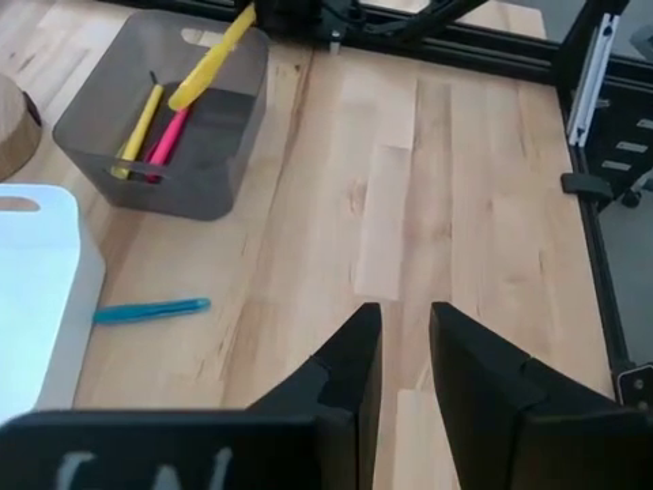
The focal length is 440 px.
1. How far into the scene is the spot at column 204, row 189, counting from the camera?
39.2 cm
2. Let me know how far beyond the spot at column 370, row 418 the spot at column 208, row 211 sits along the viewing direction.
34.7 cm
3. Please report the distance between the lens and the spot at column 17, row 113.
44.6 cm
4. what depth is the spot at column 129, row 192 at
40.9 cm
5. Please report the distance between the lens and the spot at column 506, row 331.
39.2 cm
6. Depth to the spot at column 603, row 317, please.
40.6 cm
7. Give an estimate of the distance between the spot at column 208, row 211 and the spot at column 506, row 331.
29.8 cm
